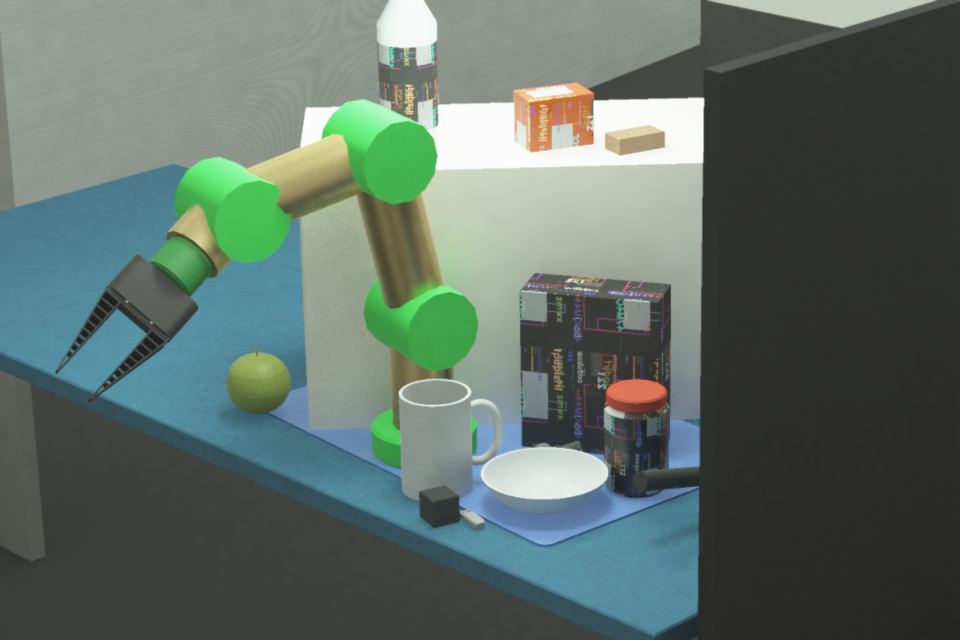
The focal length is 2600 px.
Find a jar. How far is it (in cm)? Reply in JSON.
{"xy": [635, 434], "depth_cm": 282.1}
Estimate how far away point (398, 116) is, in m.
2.80
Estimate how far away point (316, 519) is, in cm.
488.5
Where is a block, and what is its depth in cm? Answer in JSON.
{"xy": [439, 506], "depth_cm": 279.2}
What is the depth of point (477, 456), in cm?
289.2
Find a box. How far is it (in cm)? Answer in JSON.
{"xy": [553, 117], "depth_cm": 299.3}
